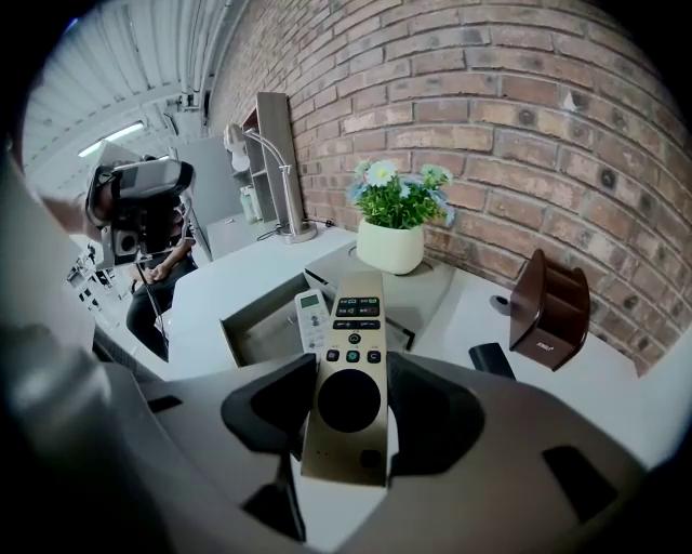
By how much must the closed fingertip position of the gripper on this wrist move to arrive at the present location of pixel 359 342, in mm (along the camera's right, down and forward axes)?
(13, -6, 3)

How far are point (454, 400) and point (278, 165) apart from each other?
801mm

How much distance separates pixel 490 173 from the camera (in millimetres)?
227

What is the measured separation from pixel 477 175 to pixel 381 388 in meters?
0.39

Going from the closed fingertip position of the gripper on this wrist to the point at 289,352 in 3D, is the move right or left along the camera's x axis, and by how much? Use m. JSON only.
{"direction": "left", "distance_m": 0.082}

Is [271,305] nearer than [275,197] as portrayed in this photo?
Yes

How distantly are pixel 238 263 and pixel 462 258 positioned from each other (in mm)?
626

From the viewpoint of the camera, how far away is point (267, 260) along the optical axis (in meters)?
0.46

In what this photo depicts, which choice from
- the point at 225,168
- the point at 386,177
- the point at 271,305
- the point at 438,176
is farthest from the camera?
the point at 225,168

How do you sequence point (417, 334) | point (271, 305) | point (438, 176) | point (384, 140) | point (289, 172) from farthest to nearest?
point (289, 172) → point (384, 140) → point (271, 305) → point (438, 176) → point (417, 334)

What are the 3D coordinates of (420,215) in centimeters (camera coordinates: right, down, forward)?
(9.8, -8.2, 21.3)

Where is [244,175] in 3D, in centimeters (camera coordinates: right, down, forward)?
(-84.8, -79.5, 106.9)

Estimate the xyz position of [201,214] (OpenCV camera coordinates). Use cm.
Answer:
(-145.0, -58.4, 122.3)

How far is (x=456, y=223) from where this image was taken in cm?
32.4

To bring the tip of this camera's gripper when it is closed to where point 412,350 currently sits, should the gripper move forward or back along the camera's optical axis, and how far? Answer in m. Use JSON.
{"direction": "forward", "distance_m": 0.107}

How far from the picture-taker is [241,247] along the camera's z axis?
0.59 metres

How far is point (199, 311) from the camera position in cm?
29.0

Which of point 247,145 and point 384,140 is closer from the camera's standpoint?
point 384,140

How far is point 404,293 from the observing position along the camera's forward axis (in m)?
0.24

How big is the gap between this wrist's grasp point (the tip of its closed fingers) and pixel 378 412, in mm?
46

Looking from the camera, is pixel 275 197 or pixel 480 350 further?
pixel 275 197

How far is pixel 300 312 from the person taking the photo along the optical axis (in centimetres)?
25.4

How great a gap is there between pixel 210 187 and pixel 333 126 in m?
1.55

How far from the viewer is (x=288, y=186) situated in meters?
0.48

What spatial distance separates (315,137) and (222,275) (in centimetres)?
56.4

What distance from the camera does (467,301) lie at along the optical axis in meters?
0.28

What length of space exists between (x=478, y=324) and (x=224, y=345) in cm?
43.5
